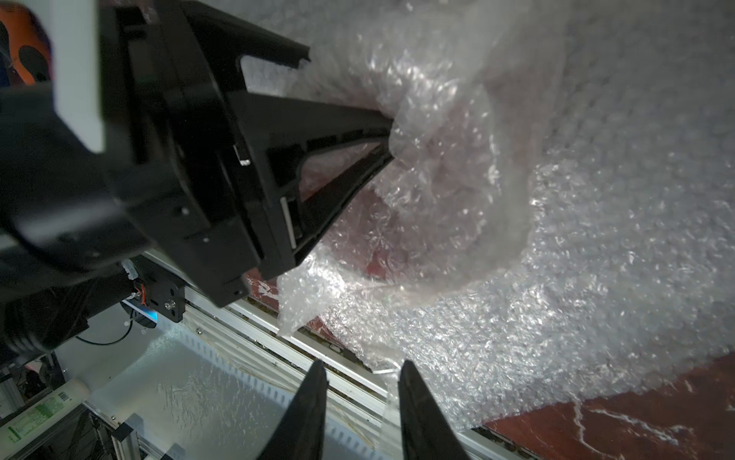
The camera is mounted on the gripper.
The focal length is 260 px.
deeper of the point at (592, 347) and the point at (165, 373) ... the point at (165, 373)
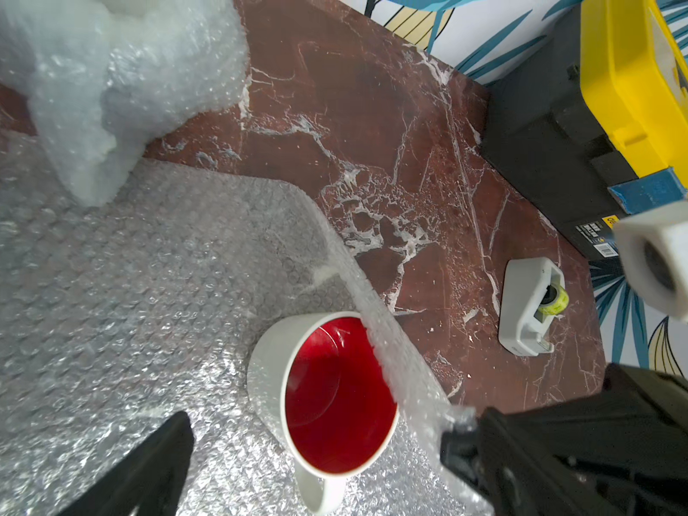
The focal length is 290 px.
deeper of the point at (525, 215) and the small grey tape dispenser @ (531, 309) ... the point at (525, 215)
